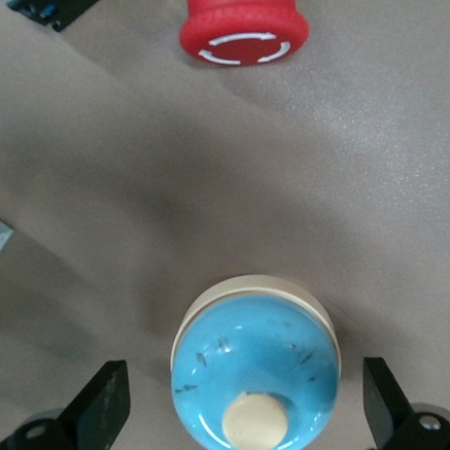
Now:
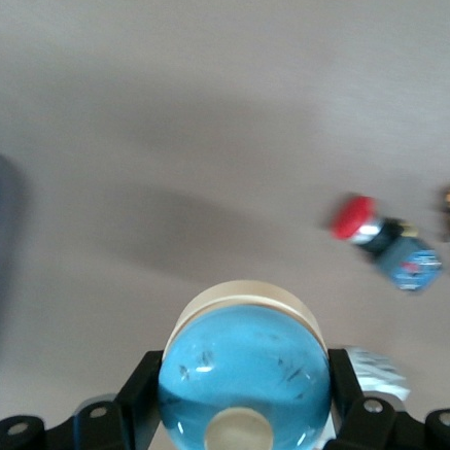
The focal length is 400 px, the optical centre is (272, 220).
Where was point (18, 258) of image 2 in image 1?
out of view
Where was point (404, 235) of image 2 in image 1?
out of view
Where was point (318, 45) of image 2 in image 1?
out of view
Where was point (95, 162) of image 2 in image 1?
out of view
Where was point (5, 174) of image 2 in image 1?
out of view
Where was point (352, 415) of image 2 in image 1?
on the gripper
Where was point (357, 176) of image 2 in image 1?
out of view
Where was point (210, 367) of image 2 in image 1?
moved
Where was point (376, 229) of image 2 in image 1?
out of view
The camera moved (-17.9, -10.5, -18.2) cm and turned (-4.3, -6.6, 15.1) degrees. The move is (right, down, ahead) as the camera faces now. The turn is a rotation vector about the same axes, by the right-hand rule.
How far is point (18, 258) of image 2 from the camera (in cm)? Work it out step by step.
Match in image 1: out of view, so can't triangulate
Depth ≈ 33.1 cm
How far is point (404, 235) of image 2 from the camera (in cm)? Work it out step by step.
Match in image 1: out of view, so can't triangulate
Depth ≈ 28.4 cm
